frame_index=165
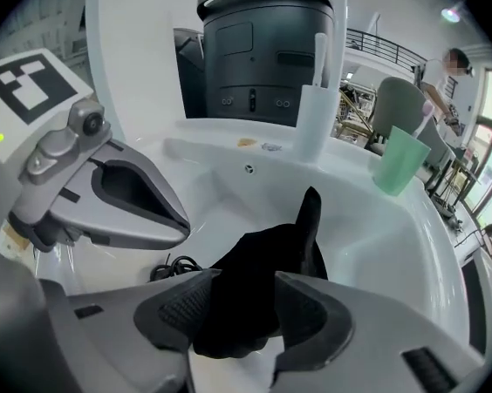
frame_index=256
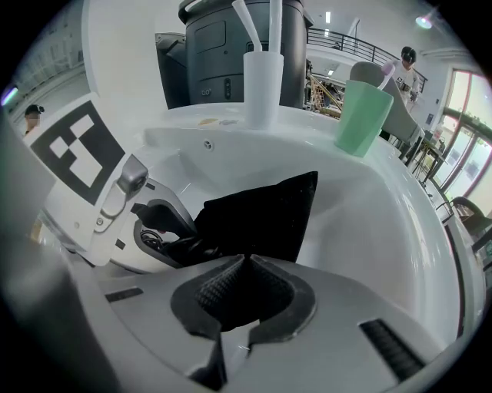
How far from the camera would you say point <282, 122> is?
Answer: 7.4 in.
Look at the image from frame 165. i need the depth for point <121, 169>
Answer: 3.3 in.
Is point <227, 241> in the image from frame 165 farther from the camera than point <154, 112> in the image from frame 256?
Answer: Nope.
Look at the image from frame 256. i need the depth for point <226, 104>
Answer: 8.8 in.
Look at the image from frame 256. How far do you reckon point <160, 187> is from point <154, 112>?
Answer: 17.0 in.
